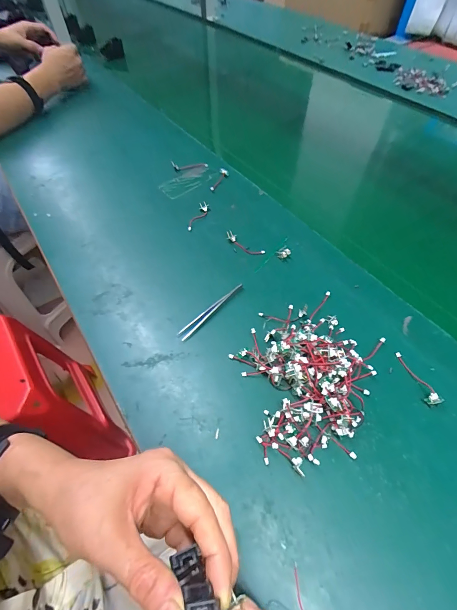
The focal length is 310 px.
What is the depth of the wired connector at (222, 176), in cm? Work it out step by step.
Edge pixels: (226, 169), (213, 192)
Physical size ~ 4.5 cm
Size in pixels = sqrt((226 - 213)**2 + (192 - 169)**2) = 26 px
Distance = focal length * physical size / size in pixels = 310 * 4.5 / 26 = 53.7 cm
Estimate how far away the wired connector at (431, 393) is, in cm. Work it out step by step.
Edge pixels: (395, 354), (441, 403)
Physical size ~ 7.2 cm
Size in pixels = sqrt((441 - 395)**2 + (403 - 354)**2) = 67 px
Distance = focal length * physical size / size in pixels = 310 * 7.2 / 67 = 33.3 cm
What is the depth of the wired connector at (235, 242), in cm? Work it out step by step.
Edge pixels: (226, 232), (264, 254)
Physical size ~ 6.2 cm
Size in pixels = sqrt((264 - 226)**2 + (254 - 232)**2) = 44 px
Distance = focal length * physical size / size in pixels = 310 * 6.2 / 44 = 43.7 cm
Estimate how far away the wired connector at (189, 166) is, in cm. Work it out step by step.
Edge pixels: (171, 165), (208, 167)
Physical size ~ 6.4 cm
Size in pixels = sqrt((208 - 171)**2 + (167 - 165)**2) = 37 px
Distance = focal length * physical size / size in pixels = 310 * 6.4 / 37 = 53.6 cm
